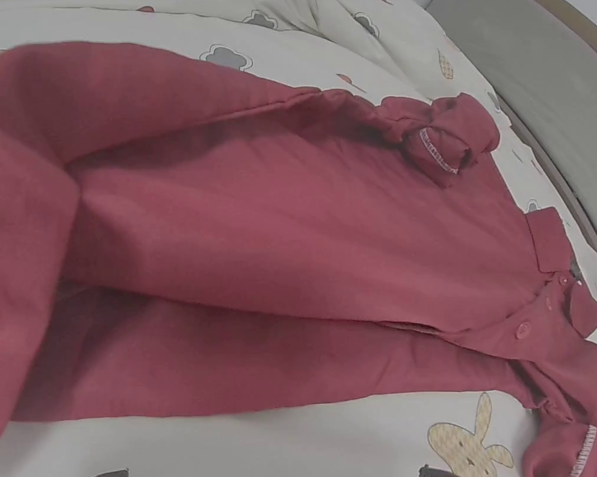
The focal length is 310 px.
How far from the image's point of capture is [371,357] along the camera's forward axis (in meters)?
0.139

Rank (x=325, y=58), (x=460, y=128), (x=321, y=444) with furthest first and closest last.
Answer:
(x=325, y=58), (x=460, y=128), (x=321, y=444)

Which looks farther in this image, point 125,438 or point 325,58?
point 325,58

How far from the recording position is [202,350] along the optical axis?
0.108 metres

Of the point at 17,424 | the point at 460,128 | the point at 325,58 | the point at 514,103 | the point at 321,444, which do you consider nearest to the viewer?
the point at 17,424

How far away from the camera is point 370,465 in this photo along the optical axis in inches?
4.44

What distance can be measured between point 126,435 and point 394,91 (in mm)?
454

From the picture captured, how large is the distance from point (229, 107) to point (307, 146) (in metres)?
0.081

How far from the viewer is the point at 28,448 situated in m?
0.064

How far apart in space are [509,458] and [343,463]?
14.2cm

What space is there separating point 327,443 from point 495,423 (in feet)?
0.445

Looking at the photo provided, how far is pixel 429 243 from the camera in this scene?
21.6 cm

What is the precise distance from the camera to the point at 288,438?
0.349 ft

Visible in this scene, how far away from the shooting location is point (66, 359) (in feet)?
0.281

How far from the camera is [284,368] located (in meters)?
0.119

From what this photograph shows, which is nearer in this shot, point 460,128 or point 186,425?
point 186,425

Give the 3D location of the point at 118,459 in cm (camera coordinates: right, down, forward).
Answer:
(-6.3, 7.4, 7.7)

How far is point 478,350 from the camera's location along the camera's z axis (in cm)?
17.3

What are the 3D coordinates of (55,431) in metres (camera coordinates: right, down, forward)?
(-0.086, 0.062, 0.072)

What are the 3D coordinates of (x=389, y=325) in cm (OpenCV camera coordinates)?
(4.8, 4.4, 15.4)

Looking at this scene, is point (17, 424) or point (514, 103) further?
point (514, 103)

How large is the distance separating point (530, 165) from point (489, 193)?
0.439m

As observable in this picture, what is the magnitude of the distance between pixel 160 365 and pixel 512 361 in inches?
9.31
